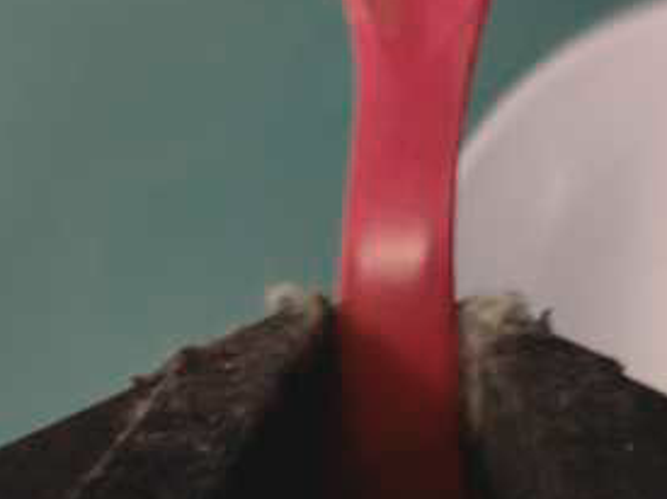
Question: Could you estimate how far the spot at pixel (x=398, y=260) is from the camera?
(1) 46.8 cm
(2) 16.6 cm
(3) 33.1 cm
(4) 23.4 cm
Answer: (2)

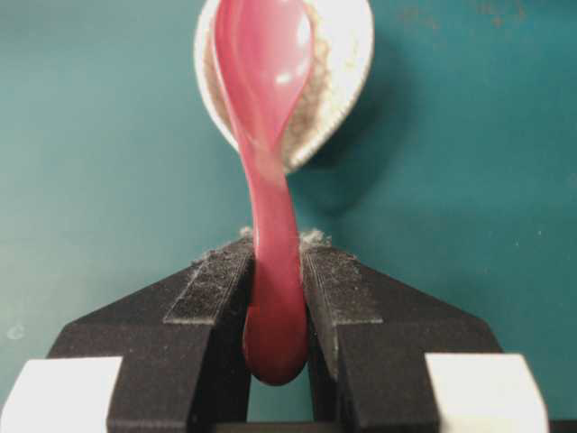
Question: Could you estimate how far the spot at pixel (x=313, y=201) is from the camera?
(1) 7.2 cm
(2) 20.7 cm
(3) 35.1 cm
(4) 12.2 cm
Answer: (2)

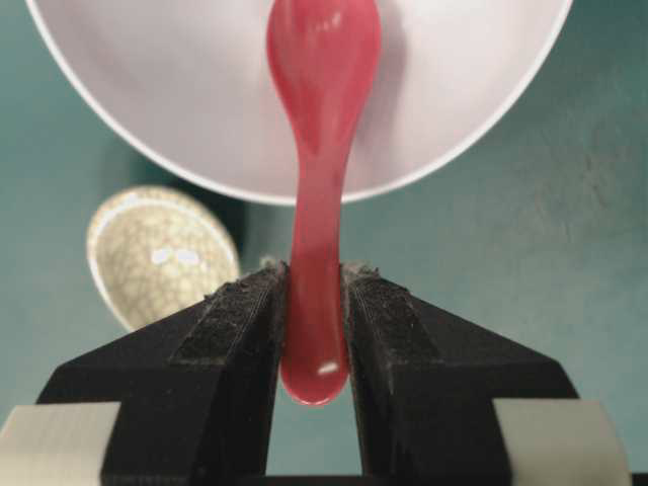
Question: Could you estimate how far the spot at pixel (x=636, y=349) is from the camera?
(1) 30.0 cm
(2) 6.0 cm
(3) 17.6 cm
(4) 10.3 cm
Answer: (1)

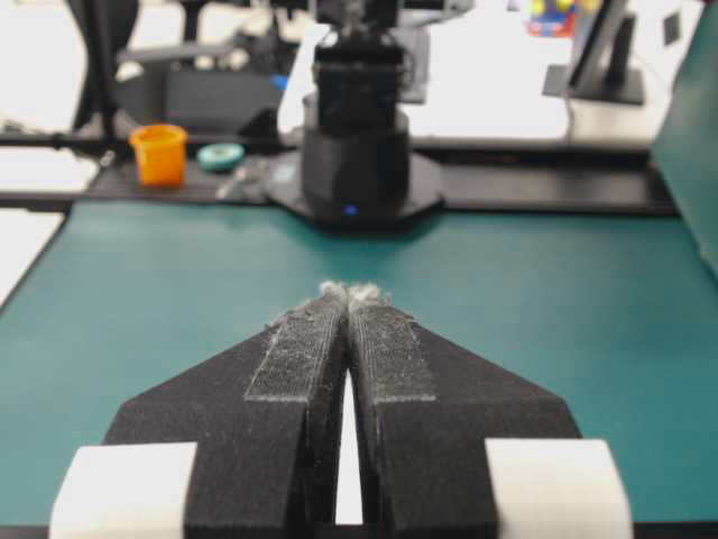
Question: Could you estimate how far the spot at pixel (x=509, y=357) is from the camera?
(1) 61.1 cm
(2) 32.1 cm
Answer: (1)

